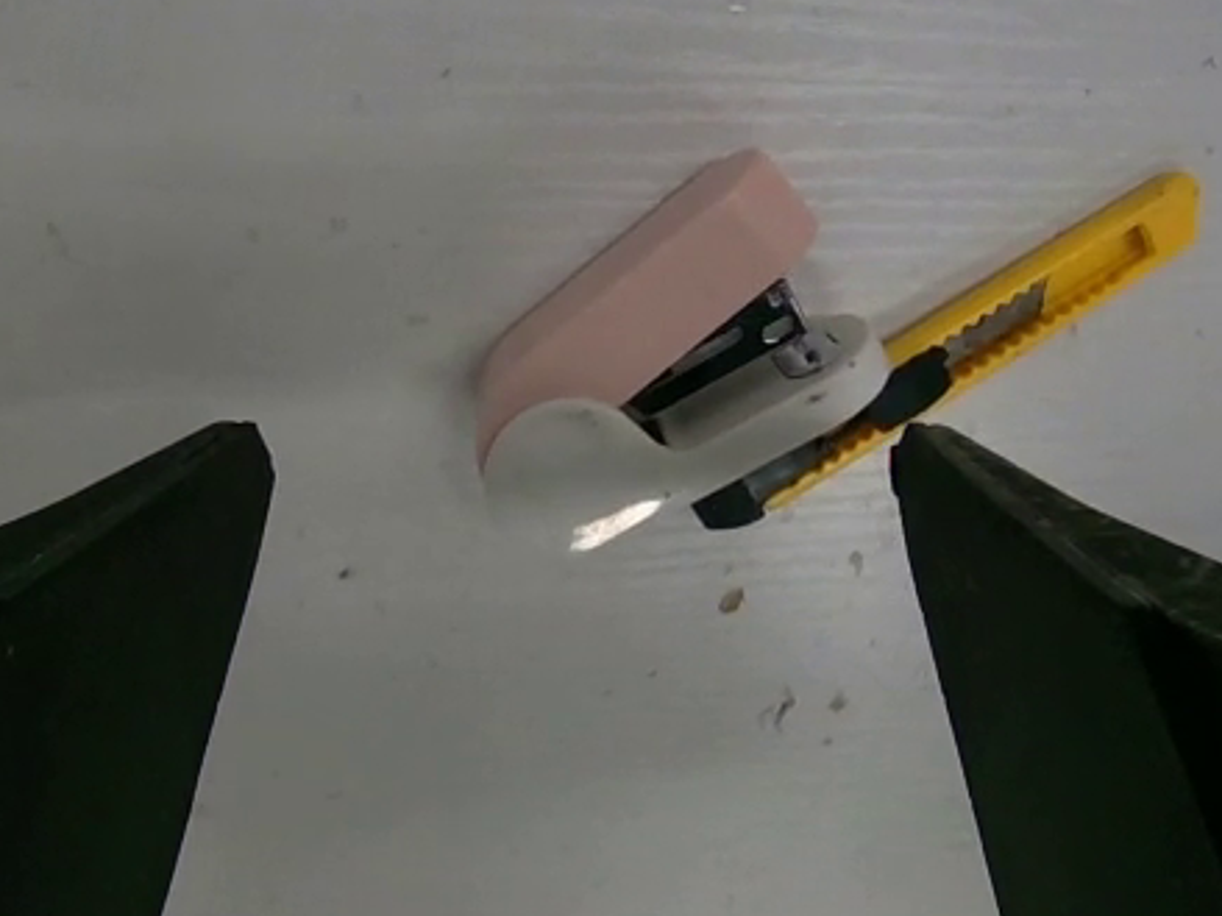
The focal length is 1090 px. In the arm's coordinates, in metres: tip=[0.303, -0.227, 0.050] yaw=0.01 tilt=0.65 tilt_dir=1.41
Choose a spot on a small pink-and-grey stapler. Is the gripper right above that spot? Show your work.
Small pink-and-grey stapler: pixel (675, 368)
Spot straight below the gripper: (572, 416)
Offset right in the image ≈ 0.016 m
Offset up in the image ≈ 0.005 m
Image right, in the arm's axes = (cos(yaw), sin(yaw)) = (cos(0.01), sin(0.01)) = (1.000, 0.010)
Image up, in the arm's axes = (-sin(yaw), cos(yaw)) = (-0.010, 1.000)
Move = offset right × image right + offset up × image up = 0.016 × (1.000, 0.010) + 0.005 × (-0.010, 1.000) = (0.016, 0.005) m
New position = tip + move = (0.303, -0.227) + (0.016, 0.005) = (0.319, -0.222) m
Length of the move = √(0.016² + 0.005²) = 0.017 m
Lined up (within 0.02 m)? 0.017 < 0.02, so yes
